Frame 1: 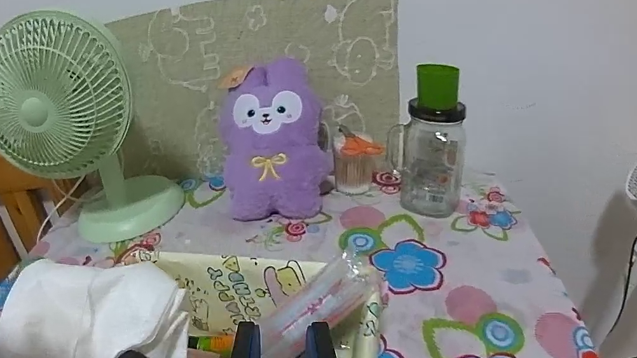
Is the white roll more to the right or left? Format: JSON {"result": "left"}
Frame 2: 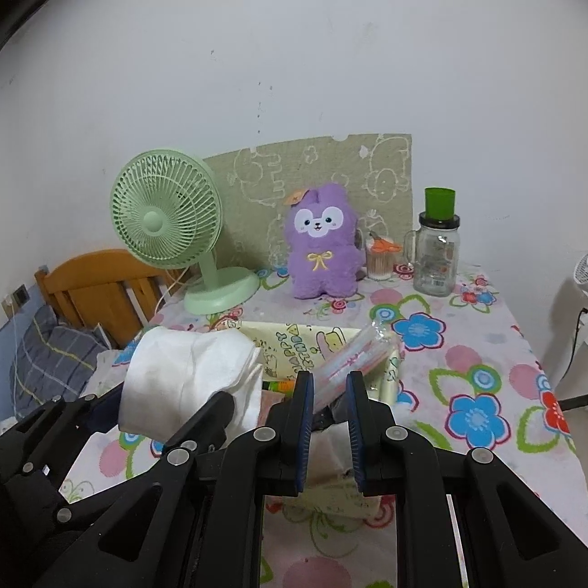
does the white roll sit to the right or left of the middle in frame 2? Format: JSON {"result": "left"}
